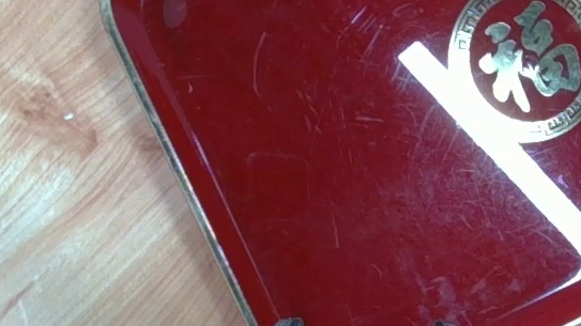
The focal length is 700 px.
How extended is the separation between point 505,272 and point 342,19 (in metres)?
0.10

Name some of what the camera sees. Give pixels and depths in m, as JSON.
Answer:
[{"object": "red tray", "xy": [205, 56], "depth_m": 0.228}]

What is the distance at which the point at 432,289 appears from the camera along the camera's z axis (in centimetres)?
22.8

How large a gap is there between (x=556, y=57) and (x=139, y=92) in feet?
0.45

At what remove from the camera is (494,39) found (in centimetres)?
23.3

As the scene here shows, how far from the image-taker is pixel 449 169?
23.0 cm

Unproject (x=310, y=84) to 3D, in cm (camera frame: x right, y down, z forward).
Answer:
(0.7, -2.5, 22.9)

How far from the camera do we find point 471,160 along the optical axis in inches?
9.08

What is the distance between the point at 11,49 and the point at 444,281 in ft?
0.51

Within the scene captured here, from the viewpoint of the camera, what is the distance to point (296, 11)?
0.23m

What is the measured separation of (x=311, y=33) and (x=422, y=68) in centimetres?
3.8

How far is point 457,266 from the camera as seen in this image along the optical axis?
0.750 ft

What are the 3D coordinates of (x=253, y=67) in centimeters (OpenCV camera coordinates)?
(-1.1, -3.0, 22.9)

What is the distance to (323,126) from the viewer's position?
0.750 ft

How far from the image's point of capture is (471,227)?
0.753 feet
